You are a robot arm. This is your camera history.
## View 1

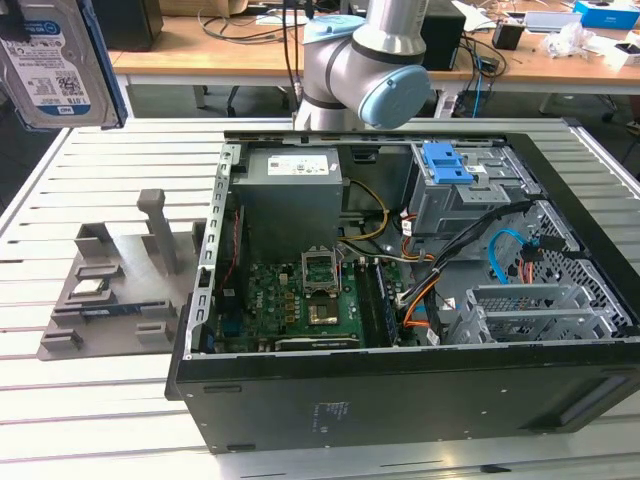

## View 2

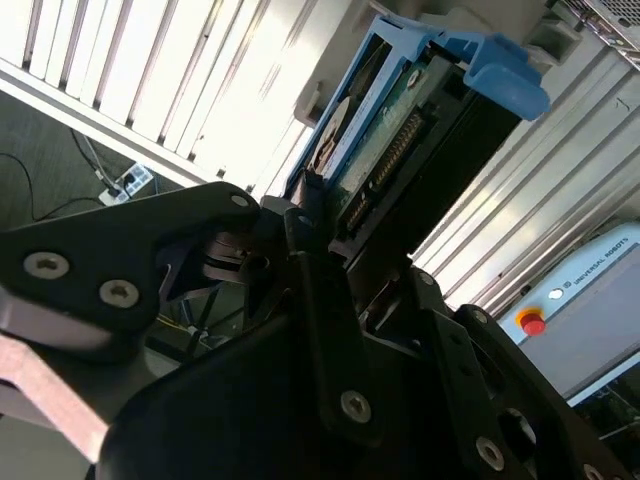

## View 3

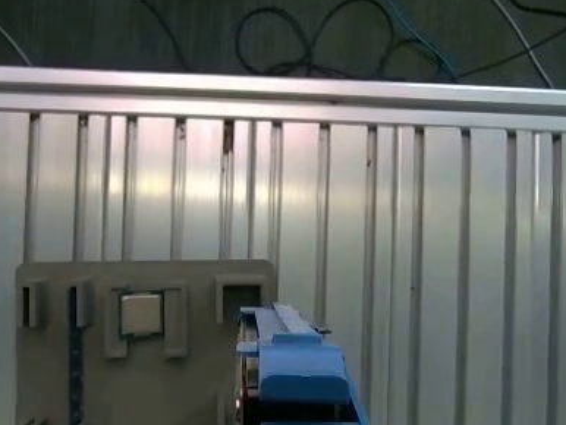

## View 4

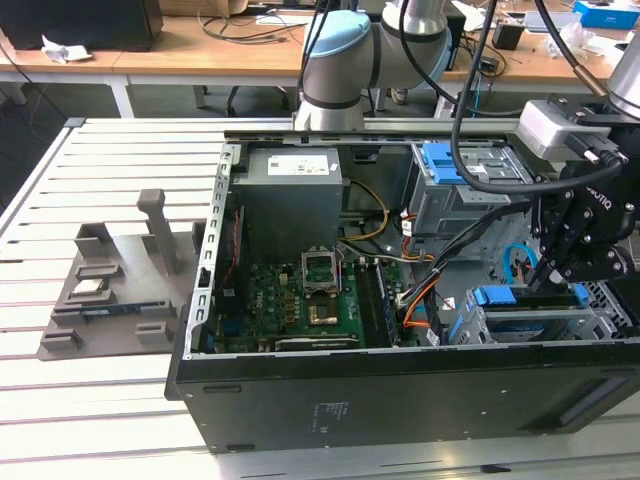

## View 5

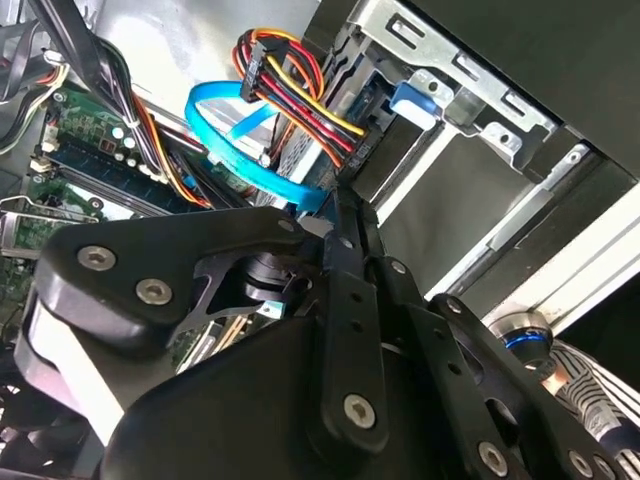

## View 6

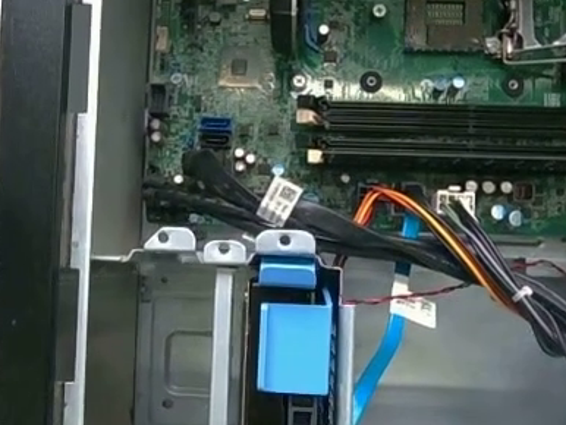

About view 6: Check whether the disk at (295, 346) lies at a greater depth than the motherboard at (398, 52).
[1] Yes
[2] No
2
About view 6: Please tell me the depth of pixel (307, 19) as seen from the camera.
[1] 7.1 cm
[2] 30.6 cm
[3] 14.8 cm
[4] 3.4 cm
2
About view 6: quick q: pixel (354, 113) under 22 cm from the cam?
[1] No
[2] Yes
1
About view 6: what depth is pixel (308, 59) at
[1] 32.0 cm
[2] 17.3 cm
1
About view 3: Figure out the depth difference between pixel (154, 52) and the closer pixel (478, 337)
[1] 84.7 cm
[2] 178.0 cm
1
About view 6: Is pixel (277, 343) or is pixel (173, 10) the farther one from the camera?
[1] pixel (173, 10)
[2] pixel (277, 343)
1
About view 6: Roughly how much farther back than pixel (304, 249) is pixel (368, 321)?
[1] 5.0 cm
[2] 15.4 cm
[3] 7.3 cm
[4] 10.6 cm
2
